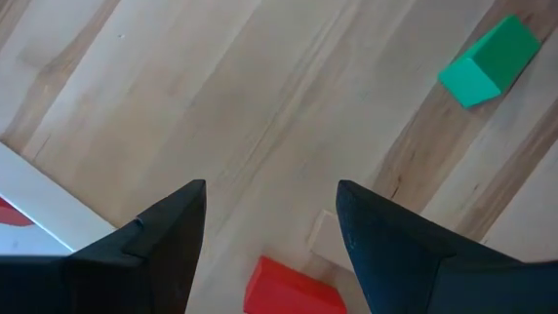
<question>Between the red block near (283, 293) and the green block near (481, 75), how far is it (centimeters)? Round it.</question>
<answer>19</answer>
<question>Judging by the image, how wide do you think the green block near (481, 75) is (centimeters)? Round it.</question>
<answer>3</answer>
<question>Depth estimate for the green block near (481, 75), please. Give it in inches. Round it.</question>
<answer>8</answer>
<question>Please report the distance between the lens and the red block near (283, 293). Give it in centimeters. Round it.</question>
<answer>20</answer>
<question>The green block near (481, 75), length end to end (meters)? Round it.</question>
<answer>0.06</answer>
